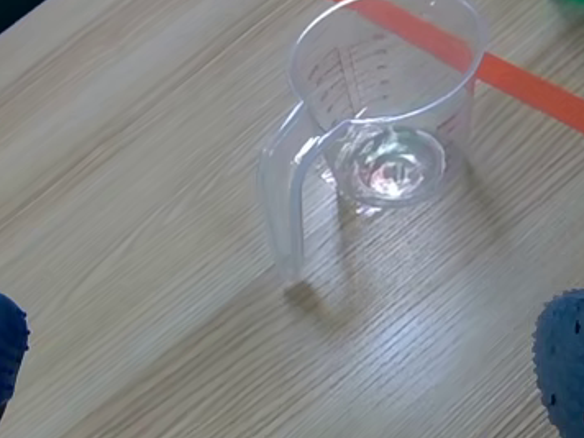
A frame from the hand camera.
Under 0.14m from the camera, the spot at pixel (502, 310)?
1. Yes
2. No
2
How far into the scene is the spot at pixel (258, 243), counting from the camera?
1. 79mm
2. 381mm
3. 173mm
2
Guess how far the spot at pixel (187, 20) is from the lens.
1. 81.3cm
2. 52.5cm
2
